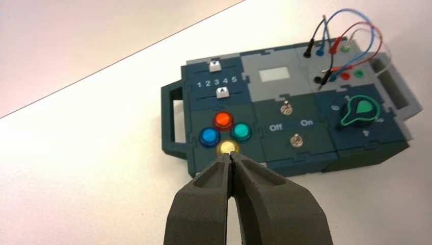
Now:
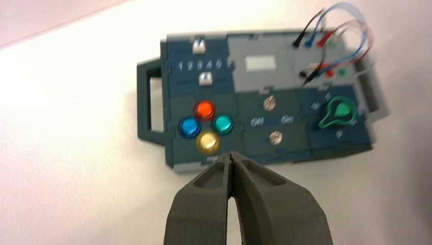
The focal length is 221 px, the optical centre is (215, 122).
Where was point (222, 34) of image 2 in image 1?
[236, 53]
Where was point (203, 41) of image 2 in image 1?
[218, 61]
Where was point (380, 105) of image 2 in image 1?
[409, 101]
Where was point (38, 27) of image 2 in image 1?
[83, 70]
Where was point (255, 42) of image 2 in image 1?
[268, 56]
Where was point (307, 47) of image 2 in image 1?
[320, 55]
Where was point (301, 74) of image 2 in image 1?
[316, 79]
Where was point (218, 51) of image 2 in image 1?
[233, 68]
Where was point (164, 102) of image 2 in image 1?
[185, 116]
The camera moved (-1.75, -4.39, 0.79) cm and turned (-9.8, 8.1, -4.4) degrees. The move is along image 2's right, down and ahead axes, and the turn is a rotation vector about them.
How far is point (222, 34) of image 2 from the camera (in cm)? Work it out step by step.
Same point in image 1: (236, 53)
Lens distortion: small
Corrected for the turn = (236, 53) rotated by (9.8, -8.1, 4.4) degrees = (212, 10)
Parallax in y = 10 - 34 = -24 px
Pixels from centre = 10 - 122 = -112 px
Depth = (focal length * move down - pixels from centre * move ahead) / parallax = (221 * (-4.39) - (-112) * 0.79) / (-24) = (-970.19 - (-88.48)) / (-24) = -881.71 / (-24) = 36.7 cm
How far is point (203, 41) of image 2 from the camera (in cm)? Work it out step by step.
Same point in image 1: (218, 61)
Lens distortion: small
Corrected for the turn = (218, 61) rotated by (9.8, -8.1, 4.4) degrees = (192, 16)
Parallax in y = 16 - 41 = -25 px
Pixels from centre = 16 - 122 = -106 px
Depth = (focal length * move down - pixels from centre * move ahead) / parallax = (221 * (-4.39) - (-106) * 0.79) / (-25) = (-970.19 - (-83.74)) / (-25) = -886.45 / (-25) = 35.5 cm
